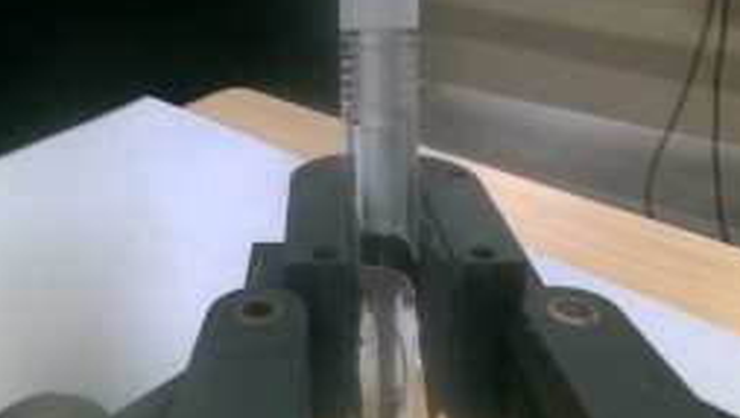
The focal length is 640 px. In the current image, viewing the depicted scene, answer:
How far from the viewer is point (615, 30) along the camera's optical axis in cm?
139.2

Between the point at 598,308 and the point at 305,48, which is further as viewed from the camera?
the point at 305,48

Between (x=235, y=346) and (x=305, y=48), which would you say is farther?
(x=305, y=48)

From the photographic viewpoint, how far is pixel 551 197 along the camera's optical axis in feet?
1.488

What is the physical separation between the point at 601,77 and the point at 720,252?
3.784 feet

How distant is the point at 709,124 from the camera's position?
1.366m

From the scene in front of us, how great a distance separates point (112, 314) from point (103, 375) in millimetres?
43

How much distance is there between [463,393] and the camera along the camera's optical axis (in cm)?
8.1

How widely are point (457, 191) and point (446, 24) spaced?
163.1 centimetres

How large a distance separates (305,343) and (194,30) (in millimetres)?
995

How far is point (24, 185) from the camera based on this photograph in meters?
0.447

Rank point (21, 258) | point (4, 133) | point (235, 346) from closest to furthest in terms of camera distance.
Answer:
1. point (235, 346)
2. point (21, 258)
3. point (4, 133)

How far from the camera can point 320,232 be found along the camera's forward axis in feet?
0.280

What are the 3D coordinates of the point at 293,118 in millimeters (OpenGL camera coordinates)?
(-71, 84, -577)

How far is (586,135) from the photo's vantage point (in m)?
1.671

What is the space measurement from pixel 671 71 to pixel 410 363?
1447mm

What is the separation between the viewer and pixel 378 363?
0.091m

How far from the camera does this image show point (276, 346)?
0.067 metres

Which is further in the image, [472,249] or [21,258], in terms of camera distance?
[21,258]

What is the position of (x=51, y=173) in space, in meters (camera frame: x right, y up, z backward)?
(-0.240, 0.026, -0.459)

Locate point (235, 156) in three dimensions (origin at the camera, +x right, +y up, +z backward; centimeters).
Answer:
(-10.2, 4.0, -47.0)

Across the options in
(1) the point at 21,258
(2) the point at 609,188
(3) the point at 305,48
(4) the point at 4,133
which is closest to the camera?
(1) the point at 21,258

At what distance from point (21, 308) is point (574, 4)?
53.63 inches
